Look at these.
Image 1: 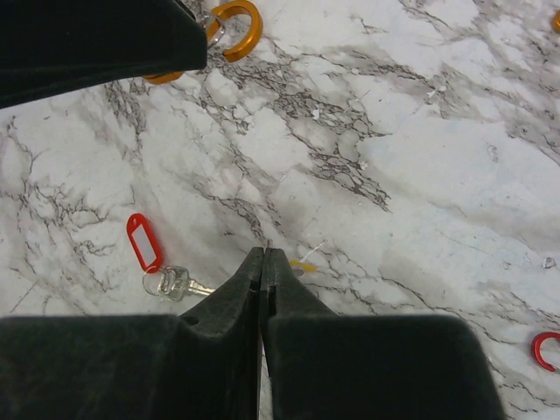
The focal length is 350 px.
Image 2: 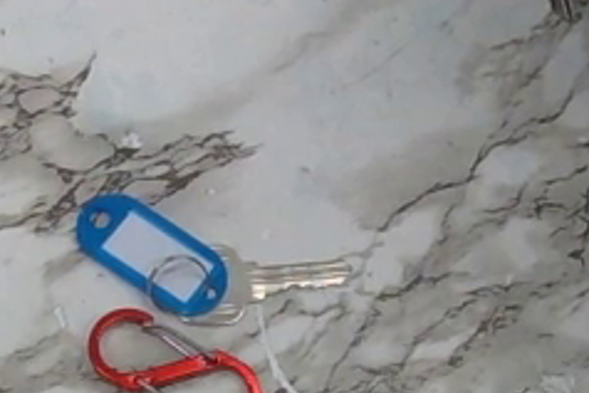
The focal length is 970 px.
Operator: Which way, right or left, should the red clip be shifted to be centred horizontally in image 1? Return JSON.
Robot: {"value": "left"}
